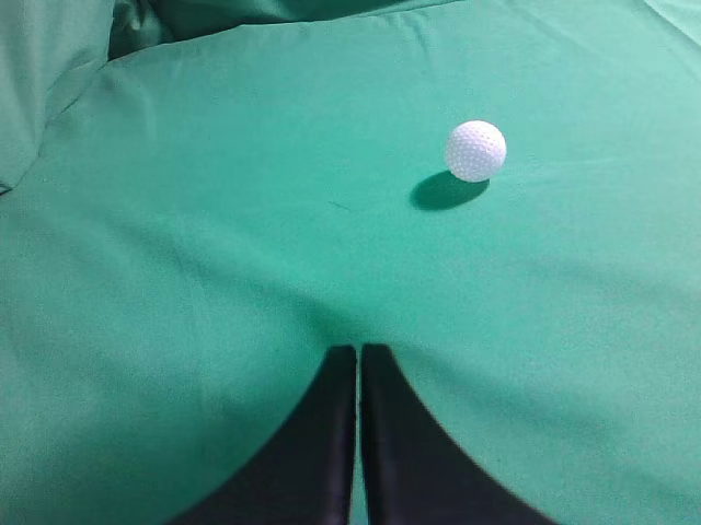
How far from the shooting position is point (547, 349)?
26.3 centimetres

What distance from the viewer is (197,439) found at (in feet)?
0.800

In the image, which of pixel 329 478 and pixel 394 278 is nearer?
pixel 329 478

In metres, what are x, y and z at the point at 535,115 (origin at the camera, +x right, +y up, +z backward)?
(0.139, 0.097, -0.407)

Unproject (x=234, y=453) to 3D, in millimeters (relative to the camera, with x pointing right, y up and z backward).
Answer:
(-51, -92, -240)

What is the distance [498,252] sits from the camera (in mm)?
310

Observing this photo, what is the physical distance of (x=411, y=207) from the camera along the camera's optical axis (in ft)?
1.124

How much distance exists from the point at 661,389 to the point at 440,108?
25.9 centimetres

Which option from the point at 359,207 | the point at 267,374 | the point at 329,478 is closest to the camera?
the point at 329,478

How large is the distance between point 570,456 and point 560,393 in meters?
0.029

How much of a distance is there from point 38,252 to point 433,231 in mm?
233

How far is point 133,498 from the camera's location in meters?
0.227

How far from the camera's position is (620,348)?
26.1cm

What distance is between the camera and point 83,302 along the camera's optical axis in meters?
0.293

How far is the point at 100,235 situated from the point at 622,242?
12.09 inches

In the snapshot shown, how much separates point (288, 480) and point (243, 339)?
0.702 ft

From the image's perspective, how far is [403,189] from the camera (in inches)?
14.01

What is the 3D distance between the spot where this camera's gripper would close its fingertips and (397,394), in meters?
0.029

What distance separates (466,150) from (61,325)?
247mm

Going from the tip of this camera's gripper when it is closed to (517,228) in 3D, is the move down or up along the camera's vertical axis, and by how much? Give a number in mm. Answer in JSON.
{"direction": "up", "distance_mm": 42}

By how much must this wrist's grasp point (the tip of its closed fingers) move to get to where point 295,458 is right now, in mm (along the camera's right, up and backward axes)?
(-10, 2, 46)

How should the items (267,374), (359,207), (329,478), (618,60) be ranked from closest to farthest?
(329,478) < (267,374) < (359,207) < (618,60)

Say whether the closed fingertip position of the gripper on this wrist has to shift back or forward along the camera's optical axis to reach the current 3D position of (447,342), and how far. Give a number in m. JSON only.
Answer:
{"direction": "forward", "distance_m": 0.148}

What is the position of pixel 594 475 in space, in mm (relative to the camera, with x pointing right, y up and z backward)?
(100, -95, -223)

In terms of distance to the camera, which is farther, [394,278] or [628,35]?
[628,35]

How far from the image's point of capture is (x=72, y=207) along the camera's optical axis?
1.135 ft
